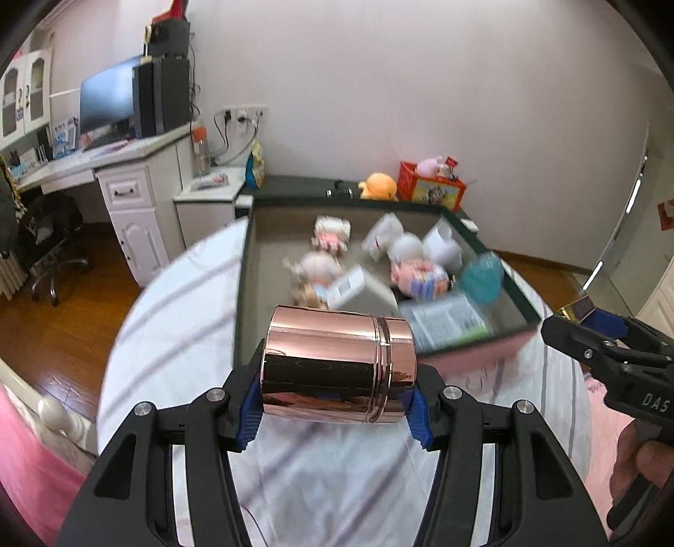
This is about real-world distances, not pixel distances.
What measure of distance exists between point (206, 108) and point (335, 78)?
0.680m

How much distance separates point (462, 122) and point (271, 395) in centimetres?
157.2

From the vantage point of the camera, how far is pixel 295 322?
0.096m

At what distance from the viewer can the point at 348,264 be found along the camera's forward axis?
308 mm

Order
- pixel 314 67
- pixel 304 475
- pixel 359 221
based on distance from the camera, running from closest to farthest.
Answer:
pixel 304 475
pixel 359 221
pixel 314 67

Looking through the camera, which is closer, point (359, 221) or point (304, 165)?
point (359, 221)

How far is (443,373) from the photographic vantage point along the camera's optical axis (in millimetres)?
195

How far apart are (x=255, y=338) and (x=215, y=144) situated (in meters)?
1.338

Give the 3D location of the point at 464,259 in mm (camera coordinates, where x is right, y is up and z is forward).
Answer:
(181, 24, 318)

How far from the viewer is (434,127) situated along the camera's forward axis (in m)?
1.159

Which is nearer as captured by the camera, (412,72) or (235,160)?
(412,72)

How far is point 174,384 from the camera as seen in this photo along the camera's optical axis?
16.9 centimetres

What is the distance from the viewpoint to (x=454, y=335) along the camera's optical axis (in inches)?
8.00

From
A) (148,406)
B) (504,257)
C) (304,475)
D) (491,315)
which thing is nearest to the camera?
(148,406)

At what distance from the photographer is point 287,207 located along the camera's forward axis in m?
0.321

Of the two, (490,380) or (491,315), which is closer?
(490,380)

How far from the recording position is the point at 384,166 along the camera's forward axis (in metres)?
1.321

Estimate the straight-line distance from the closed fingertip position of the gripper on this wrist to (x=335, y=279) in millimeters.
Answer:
119

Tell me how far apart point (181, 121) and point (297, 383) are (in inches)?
53.38

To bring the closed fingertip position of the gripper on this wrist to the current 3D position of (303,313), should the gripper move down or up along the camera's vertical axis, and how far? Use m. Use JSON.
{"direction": "up", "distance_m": 0.020}

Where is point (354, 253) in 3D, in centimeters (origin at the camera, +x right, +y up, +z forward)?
(3.0, 3.0, 32.6)

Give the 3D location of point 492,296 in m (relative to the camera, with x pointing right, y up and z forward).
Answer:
(0.188, -0.022, 0.259)

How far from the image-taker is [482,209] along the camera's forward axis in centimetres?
149.0

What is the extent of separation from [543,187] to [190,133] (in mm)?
2268

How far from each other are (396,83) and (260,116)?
2.333 feet

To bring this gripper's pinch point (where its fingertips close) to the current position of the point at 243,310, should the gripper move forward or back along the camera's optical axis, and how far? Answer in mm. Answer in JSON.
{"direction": "forward", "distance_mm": 61}

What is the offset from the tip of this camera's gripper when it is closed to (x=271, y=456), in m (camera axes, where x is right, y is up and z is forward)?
(-0.041, -0.090, 0.015)
